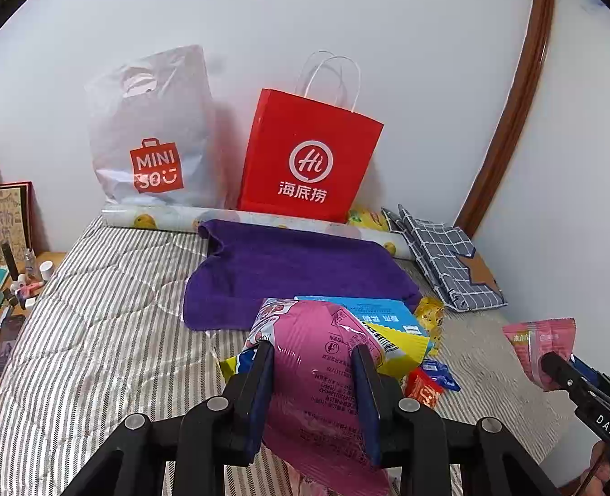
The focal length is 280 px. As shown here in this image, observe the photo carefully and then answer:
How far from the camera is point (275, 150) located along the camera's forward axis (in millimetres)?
495

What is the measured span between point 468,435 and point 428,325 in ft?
1.03

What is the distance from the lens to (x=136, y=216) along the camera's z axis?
1.357ft

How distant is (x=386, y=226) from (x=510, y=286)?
0.41 meters

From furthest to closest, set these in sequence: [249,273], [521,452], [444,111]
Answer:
[444,111] > [249,273] > [521,452]

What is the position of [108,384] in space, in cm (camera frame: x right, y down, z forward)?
(-19.1, 12.2, 19.3)

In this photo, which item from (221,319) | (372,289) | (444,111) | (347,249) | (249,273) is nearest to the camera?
(221,319)

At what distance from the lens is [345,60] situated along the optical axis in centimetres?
50.8

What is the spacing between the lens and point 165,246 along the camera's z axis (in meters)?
0.42

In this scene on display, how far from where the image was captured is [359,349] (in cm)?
10.2

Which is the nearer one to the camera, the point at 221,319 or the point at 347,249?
the point at 221,319

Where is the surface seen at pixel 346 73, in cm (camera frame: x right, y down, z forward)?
(8.6, -39.0, 52.7)

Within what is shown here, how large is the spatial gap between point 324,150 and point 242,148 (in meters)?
0.19

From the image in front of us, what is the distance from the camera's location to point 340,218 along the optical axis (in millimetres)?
592

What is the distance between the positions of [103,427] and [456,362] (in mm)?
460

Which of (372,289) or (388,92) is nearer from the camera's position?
(372,289)

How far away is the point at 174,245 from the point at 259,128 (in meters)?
0.25

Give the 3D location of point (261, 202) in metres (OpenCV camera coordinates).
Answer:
(-0.086, -0.090, 0.544)

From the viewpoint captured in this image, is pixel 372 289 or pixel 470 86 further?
pixel 470 86

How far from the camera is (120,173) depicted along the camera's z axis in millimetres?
401

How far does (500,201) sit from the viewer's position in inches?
27.56

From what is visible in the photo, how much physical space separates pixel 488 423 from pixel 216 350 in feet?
0.90

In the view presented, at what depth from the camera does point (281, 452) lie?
9.1cm
